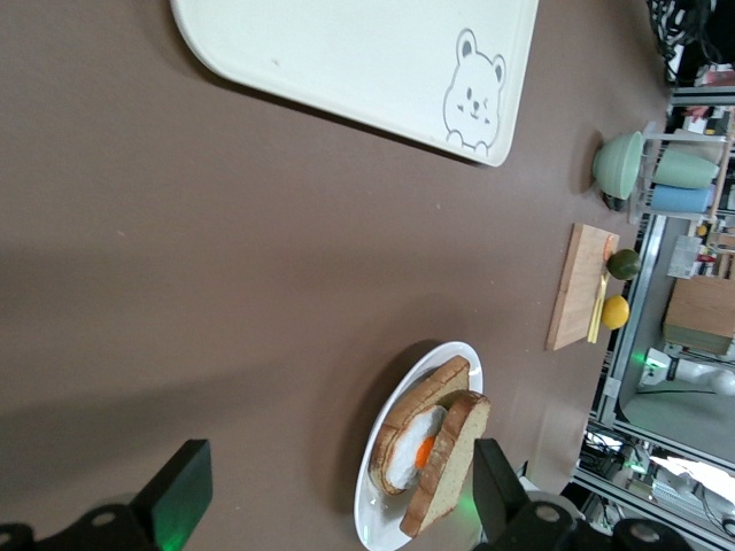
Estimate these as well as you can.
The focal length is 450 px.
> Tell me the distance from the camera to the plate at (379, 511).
44.8 centimeters
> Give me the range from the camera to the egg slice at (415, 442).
43.0 centimeters
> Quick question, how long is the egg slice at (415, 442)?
8.4 centimeters
